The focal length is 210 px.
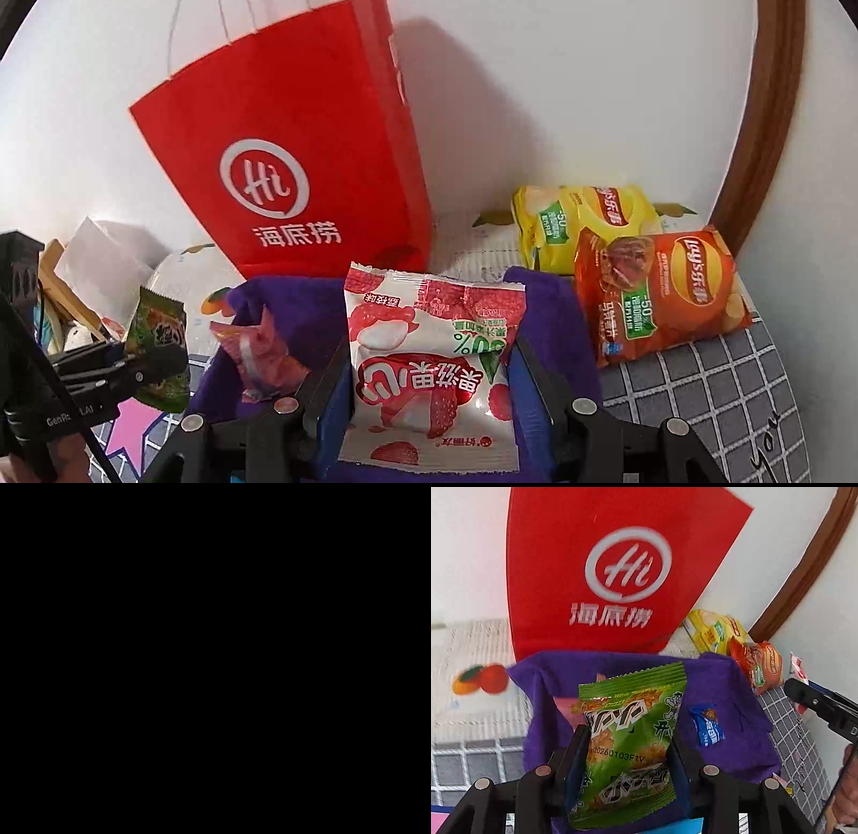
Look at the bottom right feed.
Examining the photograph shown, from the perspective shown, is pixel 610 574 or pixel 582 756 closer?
pixel 582 756

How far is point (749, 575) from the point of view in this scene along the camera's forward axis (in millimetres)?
448

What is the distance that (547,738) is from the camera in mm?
178

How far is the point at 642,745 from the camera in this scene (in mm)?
90

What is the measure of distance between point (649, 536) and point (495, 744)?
0.255 metres

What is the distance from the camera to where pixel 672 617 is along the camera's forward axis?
272 millimetres

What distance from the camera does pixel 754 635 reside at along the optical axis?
664 mm

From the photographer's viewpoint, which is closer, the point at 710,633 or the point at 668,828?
the point at 668,828

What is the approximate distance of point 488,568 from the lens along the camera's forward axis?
8.48 inches

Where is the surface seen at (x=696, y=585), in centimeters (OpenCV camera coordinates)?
(6.3, -9.0, 23.9)

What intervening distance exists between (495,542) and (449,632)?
0.518ft

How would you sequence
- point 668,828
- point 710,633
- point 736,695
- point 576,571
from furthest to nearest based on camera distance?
point 710,633 → point 736,695 → point 576,571 → point 668,828

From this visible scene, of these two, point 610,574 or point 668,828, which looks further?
point 610,574

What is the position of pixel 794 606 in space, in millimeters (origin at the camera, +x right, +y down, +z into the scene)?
(487, -182, 541)

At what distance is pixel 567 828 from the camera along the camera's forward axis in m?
0.124

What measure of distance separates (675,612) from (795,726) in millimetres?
415

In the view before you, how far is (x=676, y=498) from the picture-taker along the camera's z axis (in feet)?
0.461

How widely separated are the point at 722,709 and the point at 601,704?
0.905ft

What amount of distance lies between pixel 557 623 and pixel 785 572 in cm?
62.9

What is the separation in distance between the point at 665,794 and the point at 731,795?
4.9 cm

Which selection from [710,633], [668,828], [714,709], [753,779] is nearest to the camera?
[668,828]

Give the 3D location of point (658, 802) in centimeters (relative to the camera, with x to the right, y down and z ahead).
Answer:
(0.9, 7.3, 9.2)

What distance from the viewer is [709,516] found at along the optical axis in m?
0.163
